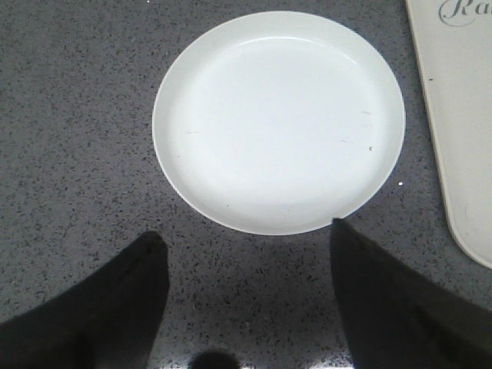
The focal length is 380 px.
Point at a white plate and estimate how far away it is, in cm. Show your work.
Position in the image: (279, 117)
Edges: (153, 123), (403, 123)
Size in the image = 403 - 153 = 250 px
True size: about 18.4 cm
Distance from the camera = focal length * true size / size in the image = 380 * 18.4 / 250 = 28.0 cm
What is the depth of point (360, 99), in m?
0.30
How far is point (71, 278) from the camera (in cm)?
26.9
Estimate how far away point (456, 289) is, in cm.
24.4
